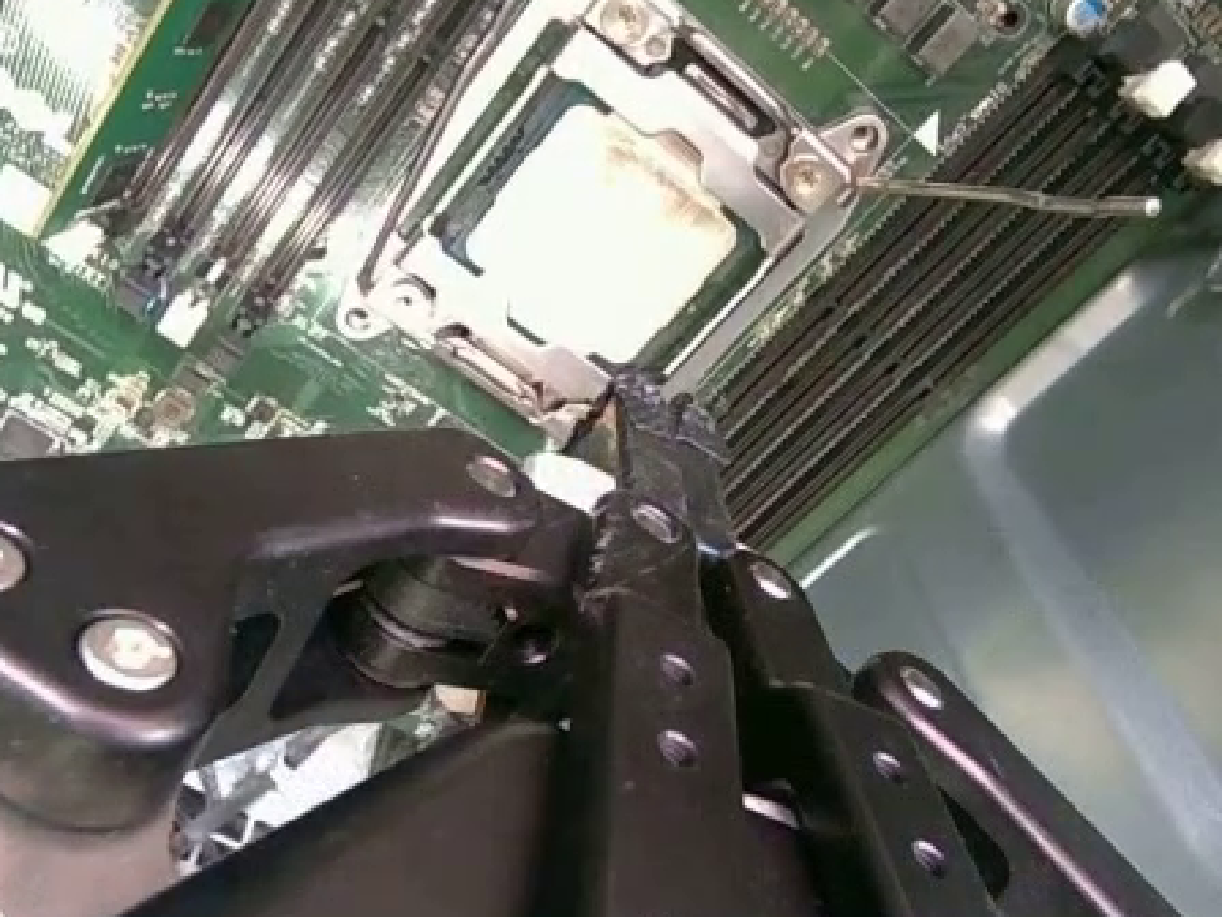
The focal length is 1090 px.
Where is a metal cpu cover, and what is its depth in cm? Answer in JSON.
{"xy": [710, 189], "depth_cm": 20.9}
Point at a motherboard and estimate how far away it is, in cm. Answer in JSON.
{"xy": [165, 154], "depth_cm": 20.6}
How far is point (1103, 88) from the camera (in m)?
0.192
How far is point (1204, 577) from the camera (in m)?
0.177
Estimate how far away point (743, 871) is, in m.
0.073
